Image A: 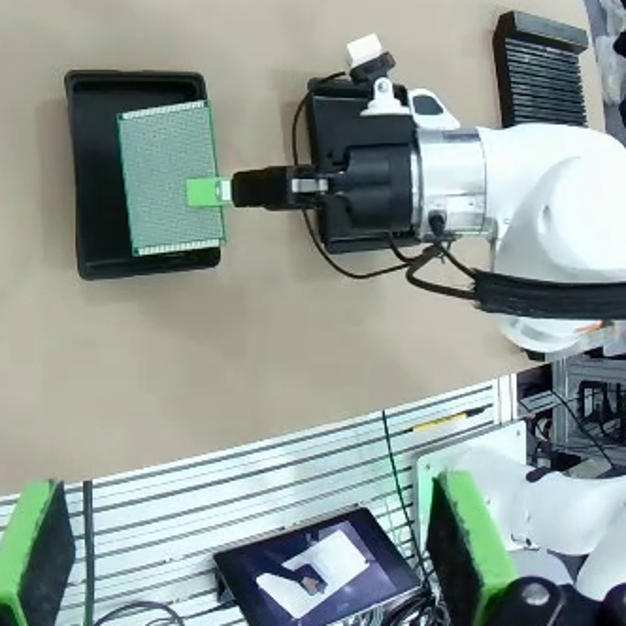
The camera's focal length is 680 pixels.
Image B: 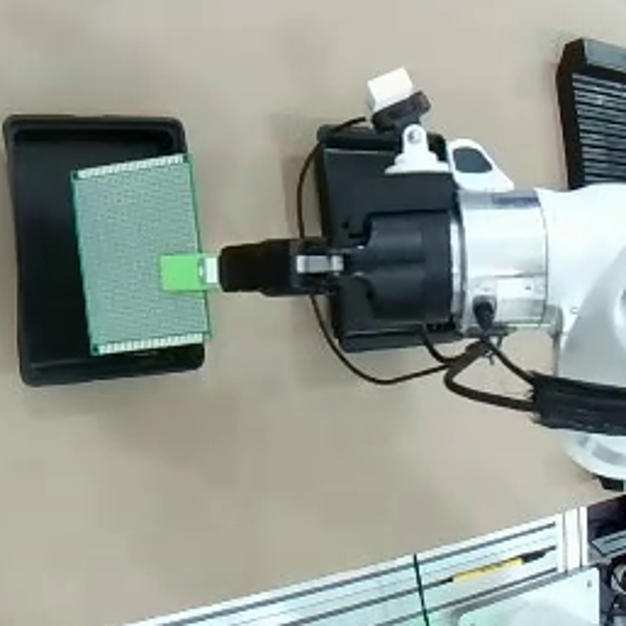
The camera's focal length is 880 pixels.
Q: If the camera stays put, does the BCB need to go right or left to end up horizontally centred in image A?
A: Right
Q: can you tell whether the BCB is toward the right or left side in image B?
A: Left
